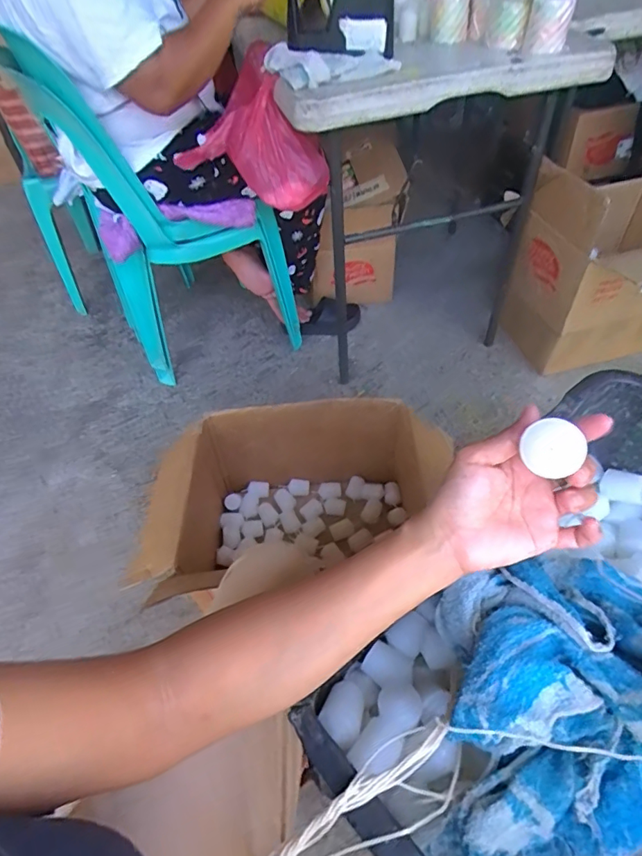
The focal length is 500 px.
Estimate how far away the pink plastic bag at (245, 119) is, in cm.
91.5
